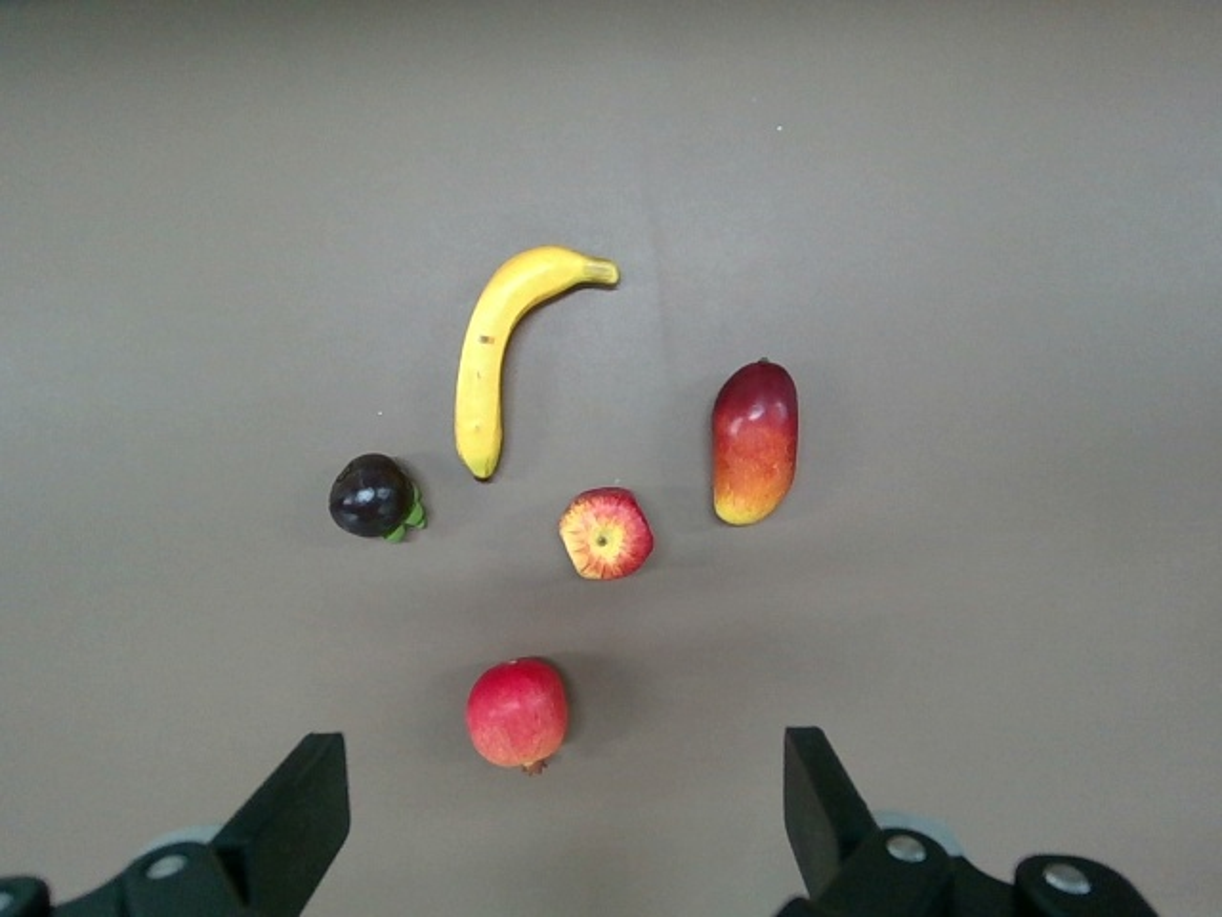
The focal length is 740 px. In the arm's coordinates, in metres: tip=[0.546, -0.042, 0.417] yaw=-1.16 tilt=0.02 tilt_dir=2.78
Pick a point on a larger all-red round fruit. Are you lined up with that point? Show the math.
Larger all-red round fruit: at (516, 705)
Going straight down, the gripper lands at: (609, 503)
Gap right in the picture ≈ -0.070 m
Gap up in the picture ≈ -0.147 m
Picture right, in the arm's axes = (cos(yaw), sin(yaw)) = (cos(-1.16), sin(-1.16)) = (0.399, -0.917)
Picture up, in the arm's axes = (-sin(yaw), cos(yaw)) = (0.917, 0.399)
Move = gap right · picture right + gap up · picture up = -0.070 · (0.399, -0.917) + (-0.147) · (0.917, 0.399) = (-0.163, 0.006) m
New position = tip + move = (0.546, -0.042) + (-0.163, 0.006) = (0.383, -0.036) m
Distance to move = √((-0.163)² + 0.006²) = 0.163 m
Lined up (within 0.02 m)? 0.163 ≥ 0.02, so no
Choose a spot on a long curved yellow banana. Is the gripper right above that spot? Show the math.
Long curved yellow banana: at (537, 276)
Going straight down, the gripper lands at: (609, 503)
Gap right in the picture ≈ -0.048 m
Gap up in the picture ≈ 0.162 m
Picture right, in the arm's axes = (cos(yaw), sin(yaw)) = (cos(-1.16), sin(-1.16)) = (0.399, -0.917)
Picture up, in the arm's axes = (-sin(yaw), cos(yaw)) = (0.917, 0.399)
Move = gap right · picture right + gap up · picture up = -0.048 · (0.399, -0.917) + 0.162 · (0.917, 0.399) = (0.129, 0.109) m
New position = tip + move = (0.546, -0.042) + (0.129, 0.109) = (0.675, 0.067) m
Distance to move = √(0.129² + 0.109²) = 0.169 m
Lined up (within 0.02 m)? 0.169 ≥ 0.02, so no
